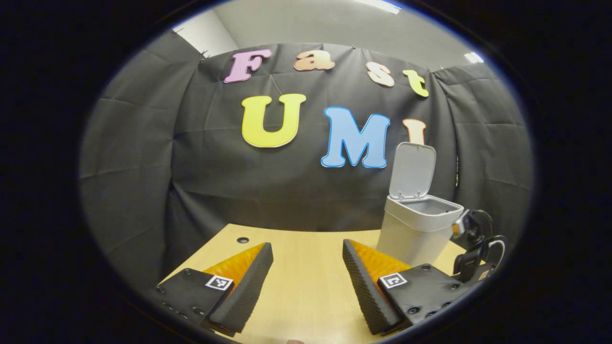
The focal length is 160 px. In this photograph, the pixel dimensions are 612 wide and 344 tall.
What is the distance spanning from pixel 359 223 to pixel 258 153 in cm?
57.7

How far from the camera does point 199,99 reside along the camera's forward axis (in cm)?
57.3

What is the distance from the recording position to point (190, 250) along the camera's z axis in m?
0.66

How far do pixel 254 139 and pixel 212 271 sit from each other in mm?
605

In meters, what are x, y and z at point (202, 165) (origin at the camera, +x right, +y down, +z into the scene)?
(-0.489, -0.057, 0.609)

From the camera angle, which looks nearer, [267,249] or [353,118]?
[267,249]

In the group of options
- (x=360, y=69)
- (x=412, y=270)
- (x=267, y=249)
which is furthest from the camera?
(x=360, y=69)

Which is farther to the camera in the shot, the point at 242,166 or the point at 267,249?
the point at 242,166

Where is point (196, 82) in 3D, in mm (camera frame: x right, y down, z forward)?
(-634, -614, 553)

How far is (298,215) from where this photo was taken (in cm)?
64.1

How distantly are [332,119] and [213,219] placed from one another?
2.518 ft

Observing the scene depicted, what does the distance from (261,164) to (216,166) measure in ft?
0.73

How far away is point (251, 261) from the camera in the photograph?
0.09m

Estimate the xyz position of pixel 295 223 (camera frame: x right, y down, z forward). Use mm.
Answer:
(-43, 240, 646)

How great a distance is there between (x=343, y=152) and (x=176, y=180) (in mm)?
858

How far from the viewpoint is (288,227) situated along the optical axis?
0.65m

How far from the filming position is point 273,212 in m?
0.64

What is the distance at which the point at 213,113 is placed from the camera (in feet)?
1.93

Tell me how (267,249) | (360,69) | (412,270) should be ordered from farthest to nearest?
(360,69) → (267,249) → (412,270)

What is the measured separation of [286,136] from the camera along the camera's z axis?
603 mm

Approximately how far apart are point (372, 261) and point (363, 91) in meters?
0.74

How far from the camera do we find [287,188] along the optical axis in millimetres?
628

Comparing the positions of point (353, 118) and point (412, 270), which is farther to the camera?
point (353, 118)
